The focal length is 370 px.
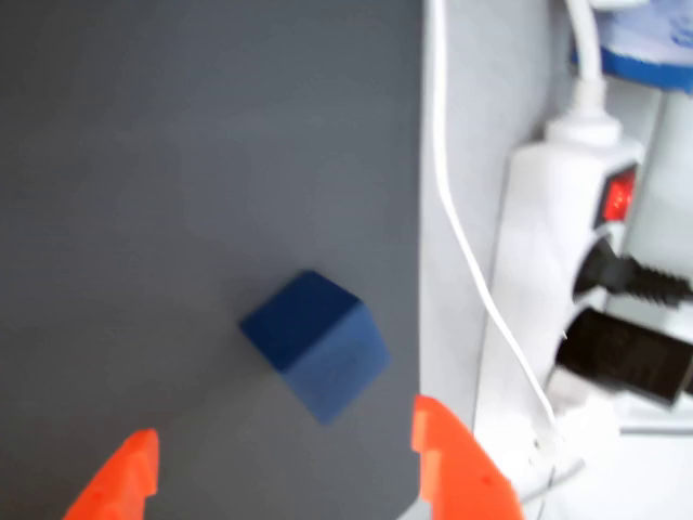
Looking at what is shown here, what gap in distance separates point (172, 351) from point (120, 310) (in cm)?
2.9

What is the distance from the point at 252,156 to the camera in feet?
0.521

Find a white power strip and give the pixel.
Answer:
(574,271)

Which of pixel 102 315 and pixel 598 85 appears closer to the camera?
pixel 102 315

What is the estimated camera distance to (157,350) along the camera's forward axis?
16.0cm

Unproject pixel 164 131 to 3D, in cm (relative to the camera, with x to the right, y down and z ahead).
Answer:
(-6.6, -4.9, 13.7)

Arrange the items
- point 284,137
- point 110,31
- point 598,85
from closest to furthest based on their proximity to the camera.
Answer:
point 110,31, point 284,137, point 598,85

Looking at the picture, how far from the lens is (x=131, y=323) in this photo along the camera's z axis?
150 millimetres

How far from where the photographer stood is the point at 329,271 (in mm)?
202

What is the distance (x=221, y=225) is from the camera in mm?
160

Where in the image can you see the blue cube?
(316,345)

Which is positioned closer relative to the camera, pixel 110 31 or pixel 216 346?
pixel 110 31

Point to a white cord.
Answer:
(460,237)

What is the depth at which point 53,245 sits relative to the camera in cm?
12.8

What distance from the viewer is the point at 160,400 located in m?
0.167

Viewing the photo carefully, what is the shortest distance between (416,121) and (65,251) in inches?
6.76

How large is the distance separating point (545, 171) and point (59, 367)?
28.0 centimetres

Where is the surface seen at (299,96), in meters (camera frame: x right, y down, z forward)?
(-0.019, -0.073, 0.163)

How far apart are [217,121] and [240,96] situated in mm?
14

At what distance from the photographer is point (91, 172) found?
128 mm
